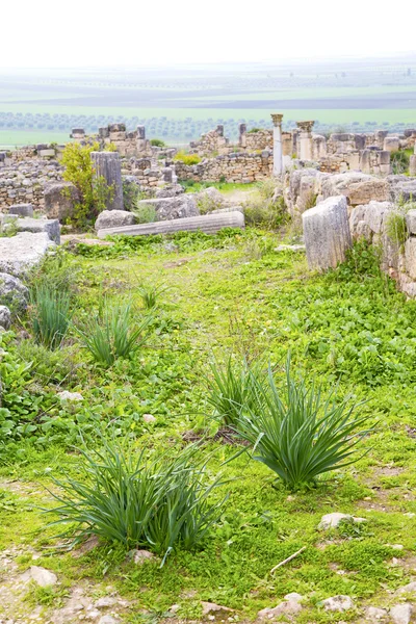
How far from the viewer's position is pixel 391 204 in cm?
940

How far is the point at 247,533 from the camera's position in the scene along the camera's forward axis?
397 centimetres

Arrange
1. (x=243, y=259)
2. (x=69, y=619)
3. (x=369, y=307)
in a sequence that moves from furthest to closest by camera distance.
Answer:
(x=243, y=259) → (x=369, y=307) → (x=69, y=619)

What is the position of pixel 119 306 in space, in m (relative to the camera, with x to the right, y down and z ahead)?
(-0.91, -0.06, 8.10)

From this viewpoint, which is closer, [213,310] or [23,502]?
[23,502]

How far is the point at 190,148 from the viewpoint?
36938 millimetres

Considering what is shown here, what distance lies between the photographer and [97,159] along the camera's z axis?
15852mm

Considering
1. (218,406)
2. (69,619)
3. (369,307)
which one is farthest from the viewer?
(369,307)

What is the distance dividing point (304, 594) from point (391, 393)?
2915 millimetres

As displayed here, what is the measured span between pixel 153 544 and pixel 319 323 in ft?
14.6

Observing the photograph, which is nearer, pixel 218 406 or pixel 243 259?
pixel 218 406

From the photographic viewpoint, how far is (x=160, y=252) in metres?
12.8

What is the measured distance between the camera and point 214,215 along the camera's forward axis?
14109 mm

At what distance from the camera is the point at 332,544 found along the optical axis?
3836mm

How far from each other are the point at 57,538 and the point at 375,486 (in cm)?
186

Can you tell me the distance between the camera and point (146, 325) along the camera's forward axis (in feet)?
25.2

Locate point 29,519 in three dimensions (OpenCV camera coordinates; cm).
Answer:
(-96, 112, 425)

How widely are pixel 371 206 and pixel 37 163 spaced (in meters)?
18.0

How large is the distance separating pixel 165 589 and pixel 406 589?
1042 mm

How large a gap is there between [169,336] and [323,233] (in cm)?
277

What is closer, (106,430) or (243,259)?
(106,430)

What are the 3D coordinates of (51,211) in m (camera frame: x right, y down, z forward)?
(-3.12, -2.00, 15.77)

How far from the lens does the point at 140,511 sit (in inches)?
148
